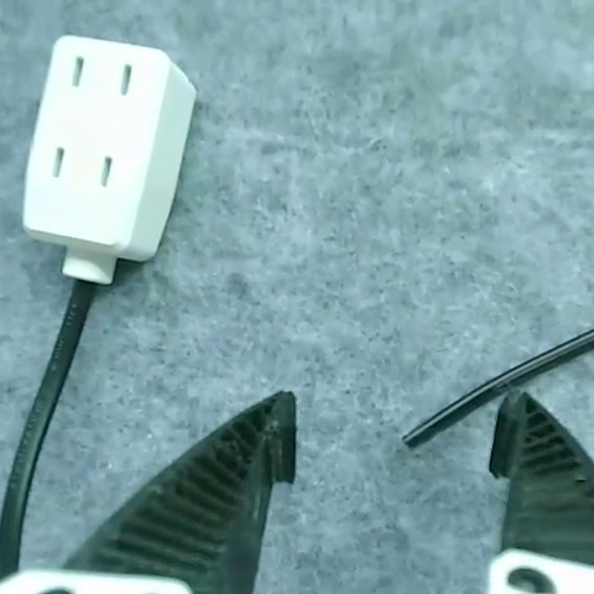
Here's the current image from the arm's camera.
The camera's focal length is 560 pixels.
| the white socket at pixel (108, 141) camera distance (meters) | 0.132 |
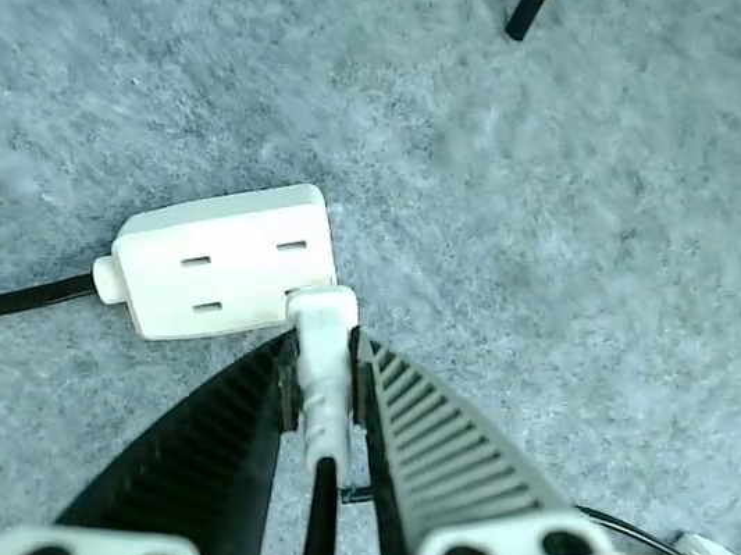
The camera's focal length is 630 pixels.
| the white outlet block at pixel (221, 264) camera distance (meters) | 0.142 |
